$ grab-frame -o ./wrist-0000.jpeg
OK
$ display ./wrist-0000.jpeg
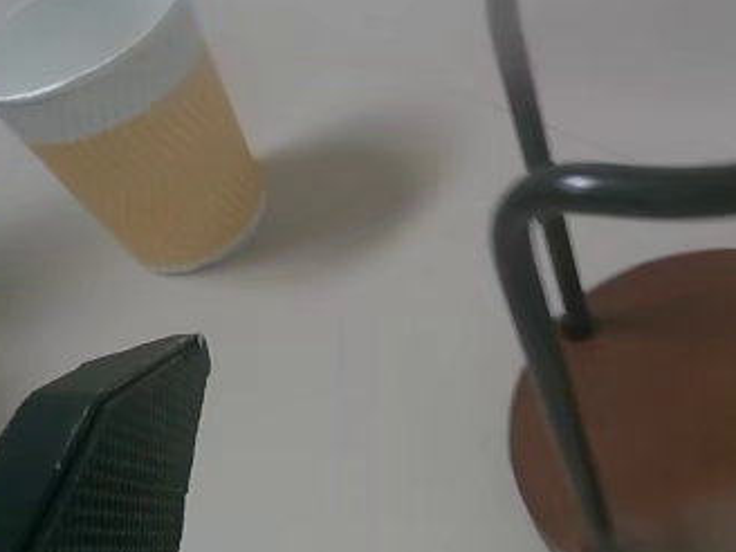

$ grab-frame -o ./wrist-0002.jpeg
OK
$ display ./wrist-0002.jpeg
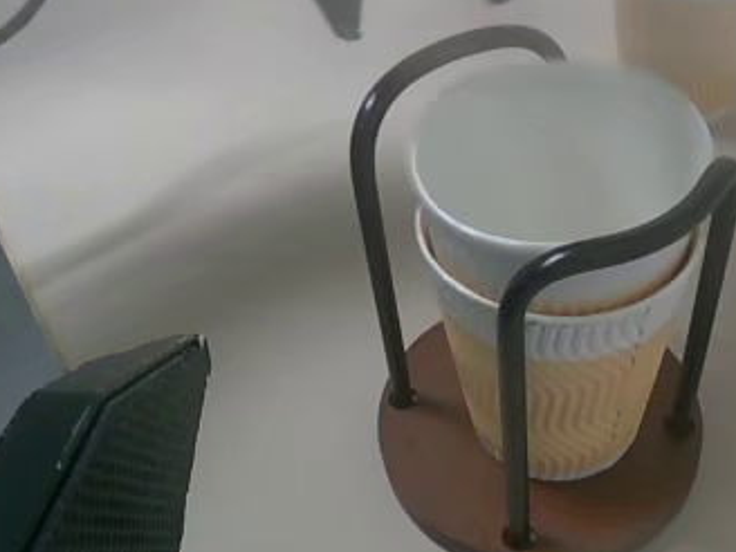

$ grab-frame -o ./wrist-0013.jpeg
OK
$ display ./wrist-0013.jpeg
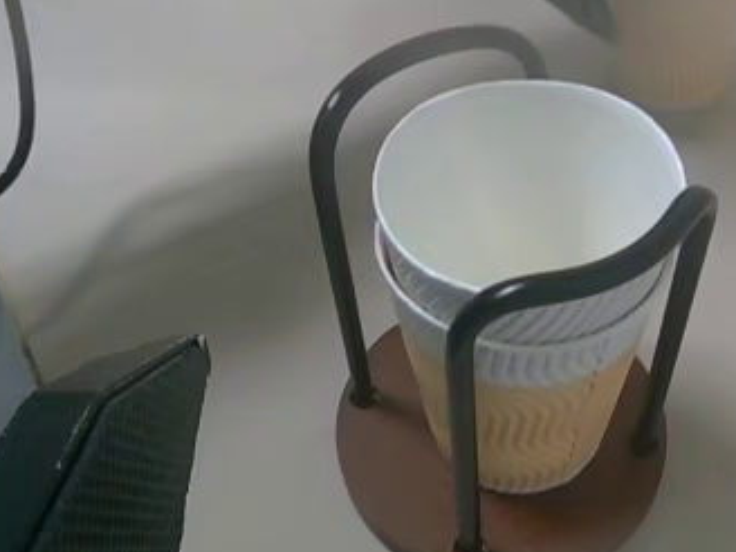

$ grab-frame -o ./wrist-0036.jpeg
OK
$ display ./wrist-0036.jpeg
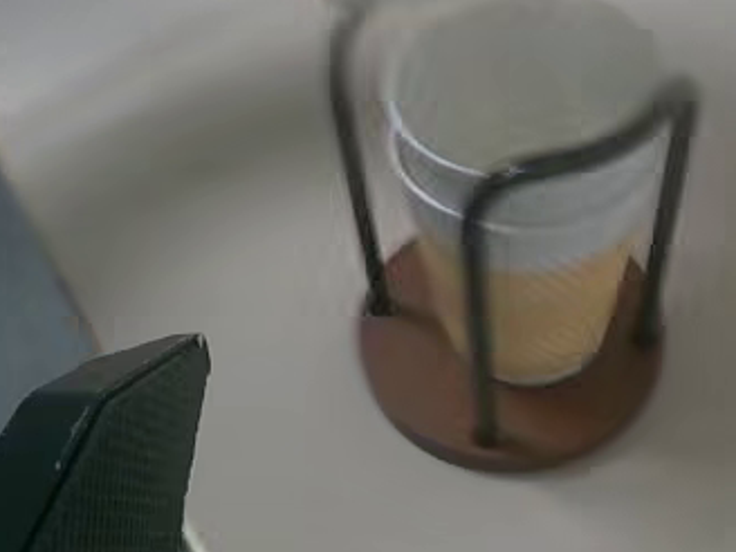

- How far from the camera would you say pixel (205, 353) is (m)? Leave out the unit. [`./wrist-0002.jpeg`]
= 0.10
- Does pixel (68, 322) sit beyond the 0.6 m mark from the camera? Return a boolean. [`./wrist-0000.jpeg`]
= false
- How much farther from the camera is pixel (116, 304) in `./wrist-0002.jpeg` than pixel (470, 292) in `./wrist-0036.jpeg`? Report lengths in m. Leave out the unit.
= 0.14
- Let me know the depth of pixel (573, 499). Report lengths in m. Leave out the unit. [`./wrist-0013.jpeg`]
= 0.26
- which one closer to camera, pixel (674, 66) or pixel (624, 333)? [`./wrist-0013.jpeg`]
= pixel (624, 333)
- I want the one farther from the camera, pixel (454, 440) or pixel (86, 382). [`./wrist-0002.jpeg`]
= pixel (454, 440)
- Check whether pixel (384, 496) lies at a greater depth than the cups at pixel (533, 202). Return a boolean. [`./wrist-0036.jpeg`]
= true
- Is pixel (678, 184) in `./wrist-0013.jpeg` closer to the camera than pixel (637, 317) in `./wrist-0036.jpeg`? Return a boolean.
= true
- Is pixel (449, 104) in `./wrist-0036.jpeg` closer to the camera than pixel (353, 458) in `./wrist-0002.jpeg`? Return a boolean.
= true
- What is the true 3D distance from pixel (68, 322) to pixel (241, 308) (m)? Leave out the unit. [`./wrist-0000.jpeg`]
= 0.07
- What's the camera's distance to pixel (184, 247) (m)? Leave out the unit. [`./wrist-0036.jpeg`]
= 0.35
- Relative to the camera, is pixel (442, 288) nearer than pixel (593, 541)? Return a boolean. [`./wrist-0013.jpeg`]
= true
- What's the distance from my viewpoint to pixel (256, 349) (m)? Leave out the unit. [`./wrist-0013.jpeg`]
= 0.32
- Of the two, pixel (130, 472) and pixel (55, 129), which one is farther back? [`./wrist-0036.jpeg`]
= pixel (55, 129)
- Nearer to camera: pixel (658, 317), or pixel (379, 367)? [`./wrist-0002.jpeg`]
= pixel (658, 317)
